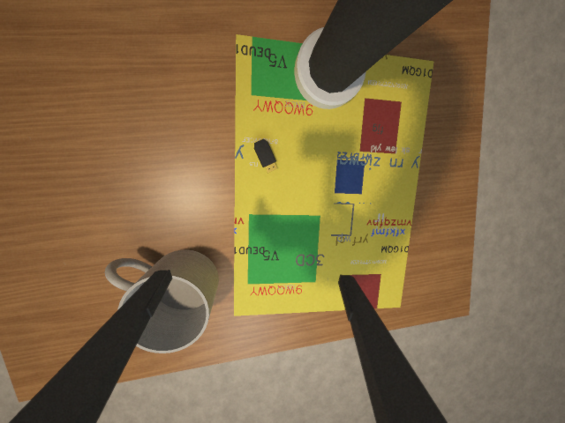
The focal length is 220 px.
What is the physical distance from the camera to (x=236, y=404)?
1.19m

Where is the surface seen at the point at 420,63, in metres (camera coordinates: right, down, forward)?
(0.193, -0.206, 0.309)

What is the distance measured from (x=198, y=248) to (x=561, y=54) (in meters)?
1.95

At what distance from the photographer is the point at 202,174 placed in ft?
0.96

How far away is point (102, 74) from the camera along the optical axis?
0.849ft

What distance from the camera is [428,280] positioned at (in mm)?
373

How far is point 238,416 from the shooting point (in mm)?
1200

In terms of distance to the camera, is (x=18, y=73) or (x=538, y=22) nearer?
(x=18, y=73)

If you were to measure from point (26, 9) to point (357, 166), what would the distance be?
42.2 centimetres

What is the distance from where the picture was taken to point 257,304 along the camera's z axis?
1.088 feet

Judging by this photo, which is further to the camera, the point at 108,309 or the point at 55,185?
the point at 108,309

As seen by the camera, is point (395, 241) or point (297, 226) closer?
point (297, 226)

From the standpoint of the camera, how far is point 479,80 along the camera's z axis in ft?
1.08

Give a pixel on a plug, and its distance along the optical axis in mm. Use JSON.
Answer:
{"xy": [265, 155], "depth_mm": 289}

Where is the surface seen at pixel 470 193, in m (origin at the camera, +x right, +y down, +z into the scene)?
(0.304, -0.029, 0.357)

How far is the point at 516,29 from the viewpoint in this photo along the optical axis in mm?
1075

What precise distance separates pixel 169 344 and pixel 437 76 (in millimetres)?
495

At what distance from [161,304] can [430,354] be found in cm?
163.6

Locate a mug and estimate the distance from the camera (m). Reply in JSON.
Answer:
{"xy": [177, 301], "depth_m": 0.312}
